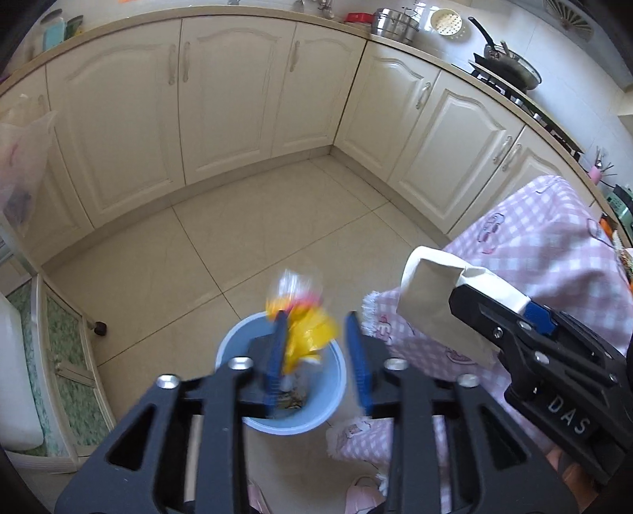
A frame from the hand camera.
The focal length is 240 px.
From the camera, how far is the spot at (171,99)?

approximately 55.5 centimetres

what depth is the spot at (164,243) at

approximately 78.2 centimetres

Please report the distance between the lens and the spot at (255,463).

approximately 45.8 centimetres

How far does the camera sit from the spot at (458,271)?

approximately 12.2 centimetres

